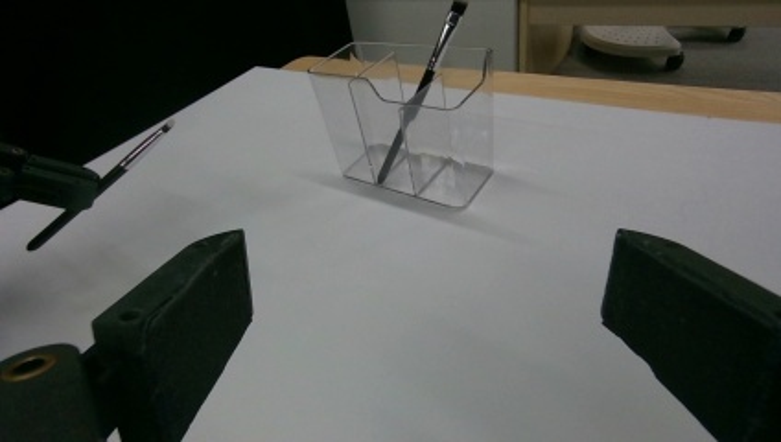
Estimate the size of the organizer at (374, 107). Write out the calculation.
Physical size ~ 13.2 cm
Edges: (326, 125), (492, 125)
Size in the image = 492 - 326 = 166 px
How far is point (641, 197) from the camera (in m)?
0.281
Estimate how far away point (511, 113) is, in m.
0.395
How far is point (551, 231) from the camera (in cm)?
27.4
